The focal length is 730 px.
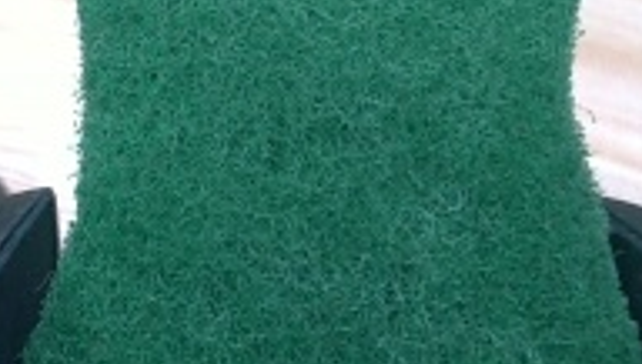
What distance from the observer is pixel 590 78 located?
263mm

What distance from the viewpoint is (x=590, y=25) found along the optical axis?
27.6 cm

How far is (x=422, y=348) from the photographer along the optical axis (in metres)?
0.074

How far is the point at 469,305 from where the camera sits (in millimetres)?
76

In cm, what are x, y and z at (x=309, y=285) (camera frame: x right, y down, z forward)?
(-0.1, 1.1, 7.4)

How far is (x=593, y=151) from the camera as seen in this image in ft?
0.807

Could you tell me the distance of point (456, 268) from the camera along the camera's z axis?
0.076 m

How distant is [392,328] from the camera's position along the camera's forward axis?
0.074 metres

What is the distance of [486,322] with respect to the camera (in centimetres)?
7.6

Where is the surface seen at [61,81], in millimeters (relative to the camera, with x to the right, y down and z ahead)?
(-98, -38, 266)

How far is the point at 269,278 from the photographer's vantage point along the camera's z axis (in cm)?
7.4
